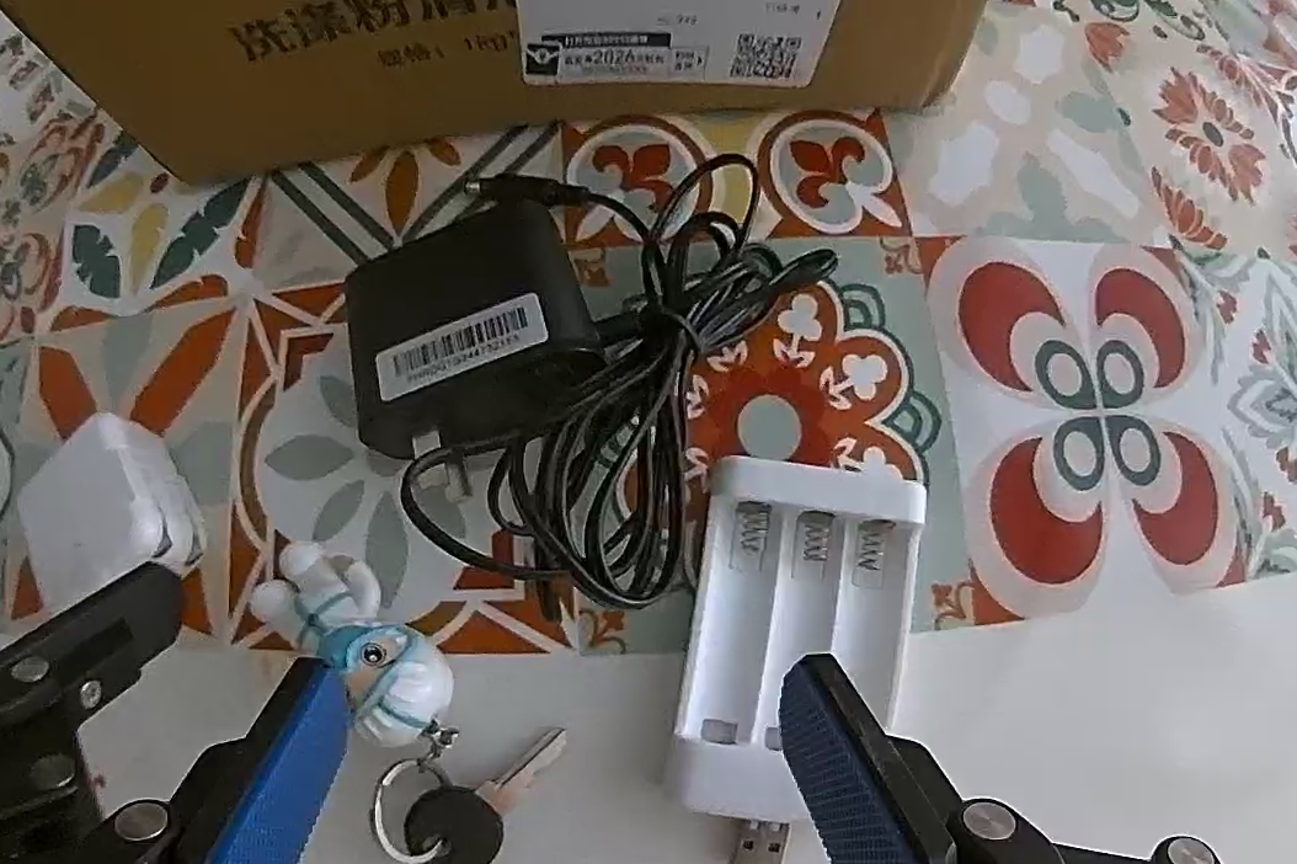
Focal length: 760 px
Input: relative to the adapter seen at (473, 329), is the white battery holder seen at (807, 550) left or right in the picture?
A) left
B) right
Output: B
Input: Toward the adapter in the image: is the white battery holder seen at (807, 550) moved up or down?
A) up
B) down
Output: A
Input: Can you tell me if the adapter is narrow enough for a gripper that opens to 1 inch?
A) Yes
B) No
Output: B
